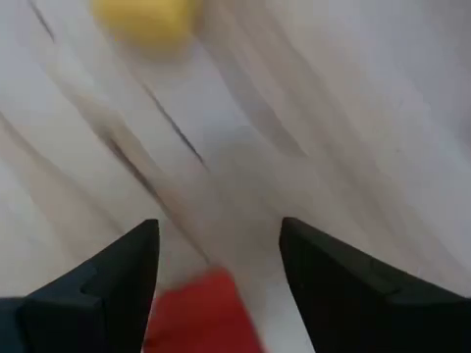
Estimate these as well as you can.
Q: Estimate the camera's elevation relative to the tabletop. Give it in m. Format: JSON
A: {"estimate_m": 0.113}
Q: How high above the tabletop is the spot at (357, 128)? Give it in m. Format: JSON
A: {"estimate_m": 0.000}
